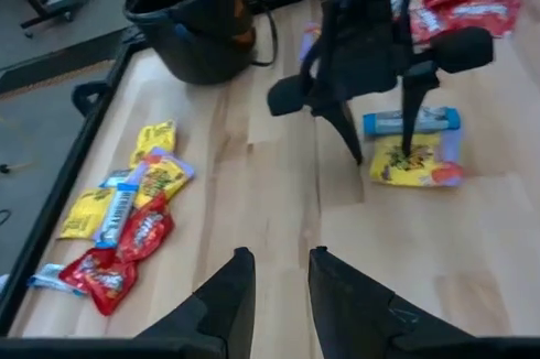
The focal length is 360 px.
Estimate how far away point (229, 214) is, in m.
0.396
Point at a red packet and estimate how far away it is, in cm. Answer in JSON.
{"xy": [150, 224], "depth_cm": 40.3}
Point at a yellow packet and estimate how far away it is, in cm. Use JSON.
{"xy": [86, 215], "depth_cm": 46.4}
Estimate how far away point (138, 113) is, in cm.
57.9
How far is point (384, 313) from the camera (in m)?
0.066
